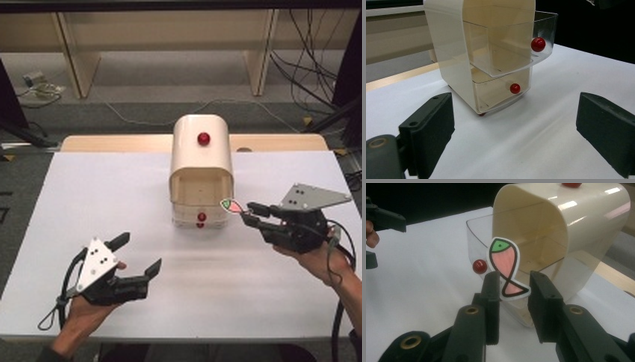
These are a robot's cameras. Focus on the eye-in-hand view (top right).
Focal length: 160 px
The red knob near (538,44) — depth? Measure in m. 0.192 m
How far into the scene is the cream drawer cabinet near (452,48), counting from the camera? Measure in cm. 24.5 cm
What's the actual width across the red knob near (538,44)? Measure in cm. 1.7 cm
